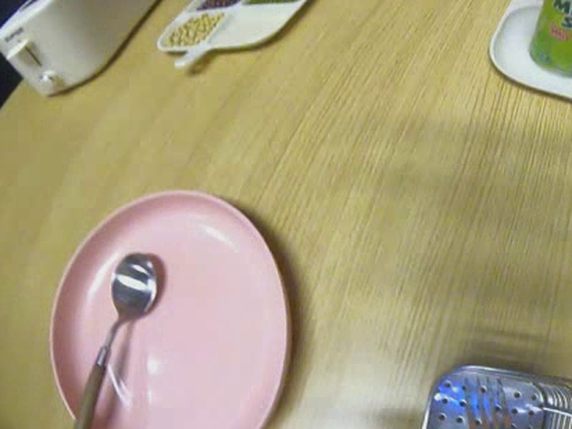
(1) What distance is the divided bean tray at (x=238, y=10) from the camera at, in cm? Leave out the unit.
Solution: 42.8
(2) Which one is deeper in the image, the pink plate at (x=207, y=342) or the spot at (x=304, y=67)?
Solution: spot at (x=304, y=67)
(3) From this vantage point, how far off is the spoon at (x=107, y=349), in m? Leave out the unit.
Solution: 0.316
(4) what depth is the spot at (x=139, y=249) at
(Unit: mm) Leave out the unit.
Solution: 339
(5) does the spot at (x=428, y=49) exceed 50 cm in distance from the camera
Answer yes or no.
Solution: no
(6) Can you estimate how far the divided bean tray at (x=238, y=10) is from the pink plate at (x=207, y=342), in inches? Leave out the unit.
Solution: 14.0
